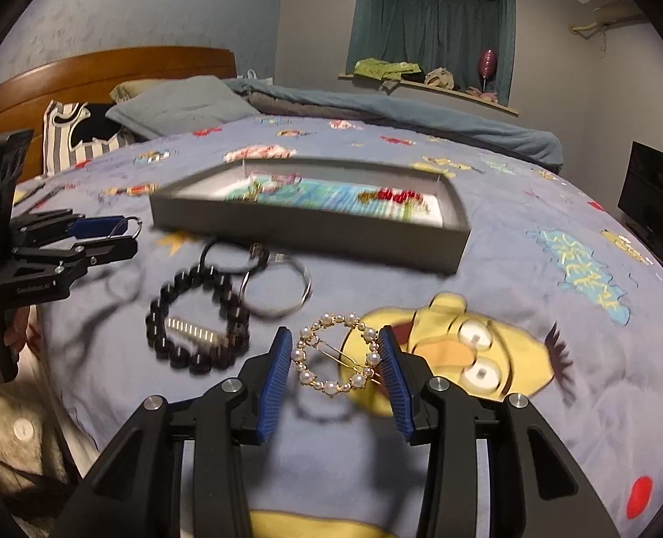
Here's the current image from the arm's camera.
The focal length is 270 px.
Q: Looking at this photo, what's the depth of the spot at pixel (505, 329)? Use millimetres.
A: around 144 millimetres
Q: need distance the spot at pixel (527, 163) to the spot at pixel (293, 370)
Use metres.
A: around 1.269 metres
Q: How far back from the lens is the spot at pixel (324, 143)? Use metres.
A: around 0.656 metres
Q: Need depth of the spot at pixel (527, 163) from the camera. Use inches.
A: around 34.8 inches
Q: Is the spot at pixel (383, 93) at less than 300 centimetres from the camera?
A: yes
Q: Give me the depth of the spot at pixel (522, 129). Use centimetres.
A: around 91.2 centimetres
